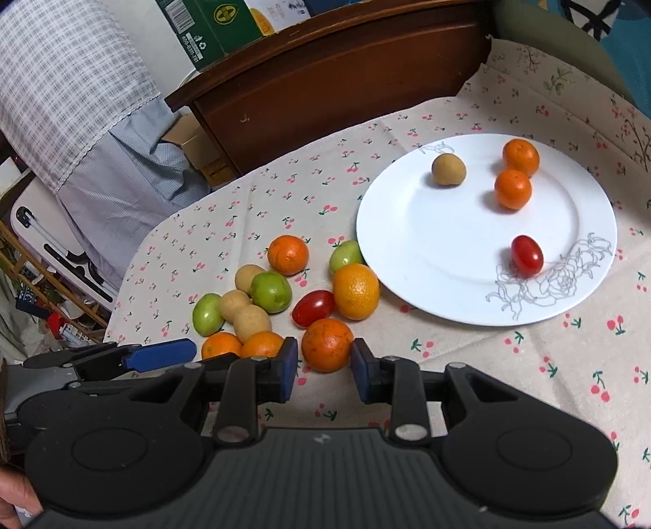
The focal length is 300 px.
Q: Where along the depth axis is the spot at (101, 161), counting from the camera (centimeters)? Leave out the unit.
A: 48.6
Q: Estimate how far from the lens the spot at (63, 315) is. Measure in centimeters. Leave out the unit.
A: 81.0
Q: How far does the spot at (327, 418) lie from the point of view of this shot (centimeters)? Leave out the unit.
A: 16.0
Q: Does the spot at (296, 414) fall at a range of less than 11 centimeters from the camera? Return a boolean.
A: False
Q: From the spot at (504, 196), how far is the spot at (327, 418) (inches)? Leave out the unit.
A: 7.5
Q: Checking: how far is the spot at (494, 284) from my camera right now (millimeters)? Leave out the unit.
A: 162
